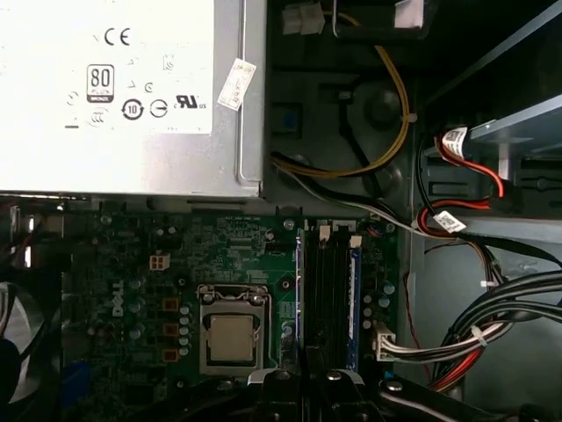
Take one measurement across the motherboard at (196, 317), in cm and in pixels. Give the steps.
True size ≈ 23.3 cm
Edge pixels: (71, 317), (394, 317)
Apparent size = 394 - 71 = 323 px
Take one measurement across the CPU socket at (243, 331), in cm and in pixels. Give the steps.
True size ≈ 4.8 cm
Edge pixels: (200, 331), (269, 331)
Apparent size = 269 - 200 = 69 px
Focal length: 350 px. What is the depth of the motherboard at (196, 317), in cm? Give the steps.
Distance = focal length * true size / apparent size = 350 * 23.3 / 323 = 25.2 cm
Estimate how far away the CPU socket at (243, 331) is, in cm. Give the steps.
Distance = focal length * true size / apparent size = 350 * 4.8 / 69 = 24.3 cm
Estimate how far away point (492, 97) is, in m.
0.17
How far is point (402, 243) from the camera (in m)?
0.26
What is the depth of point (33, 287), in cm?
18.3
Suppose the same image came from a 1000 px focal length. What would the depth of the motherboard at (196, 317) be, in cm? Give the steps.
Distance = focal length * true size / apparent size = 1000 * 23.3 / 323 = 72.1 cm
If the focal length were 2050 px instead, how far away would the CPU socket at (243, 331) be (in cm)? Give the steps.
Distance = focal length * true size / apparent size = 2050 * 4.8 / 69 = 142.6 cm
